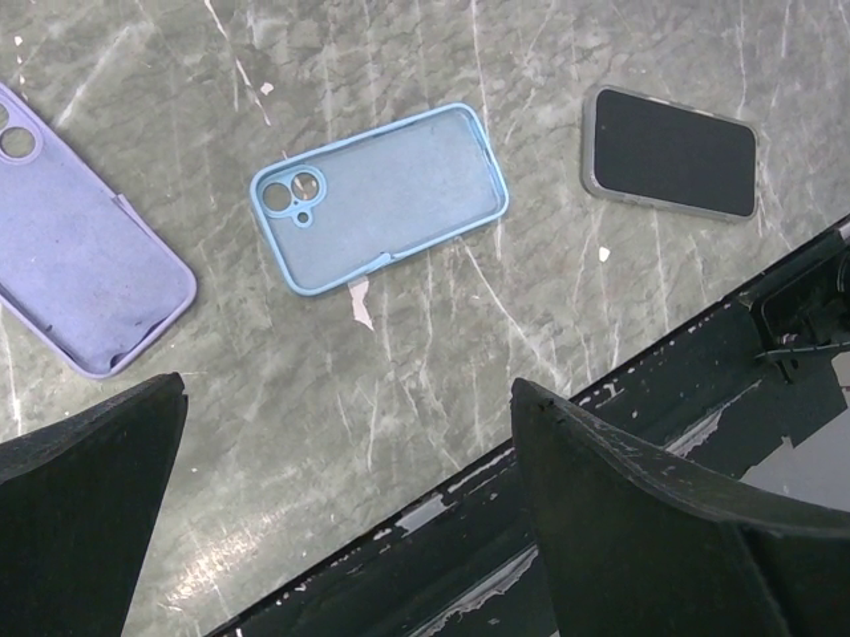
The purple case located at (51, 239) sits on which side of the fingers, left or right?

left

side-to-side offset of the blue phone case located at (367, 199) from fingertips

0.4 cm right

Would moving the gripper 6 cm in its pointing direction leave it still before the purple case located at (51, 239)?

yes

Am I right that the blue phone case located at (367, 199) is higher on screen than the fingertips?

yes

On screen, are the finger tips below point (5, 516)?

no

